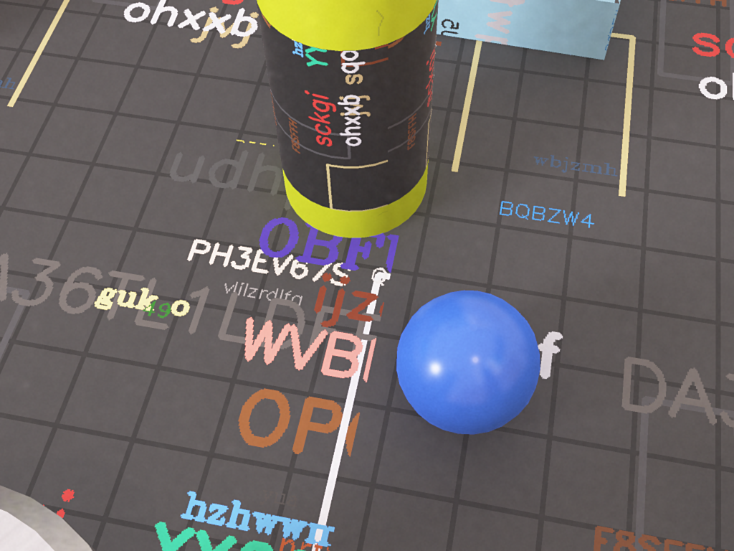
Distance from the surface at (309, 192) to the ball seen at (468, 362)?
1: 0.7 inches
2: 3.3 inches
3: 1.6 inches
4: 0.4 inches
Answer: 2
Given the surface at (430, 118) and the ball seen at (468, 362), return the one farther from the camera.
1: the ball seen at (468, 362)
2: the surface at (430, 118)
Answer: 2
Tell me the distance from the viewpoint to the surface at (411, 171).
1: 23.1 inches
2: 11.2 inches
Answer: 2
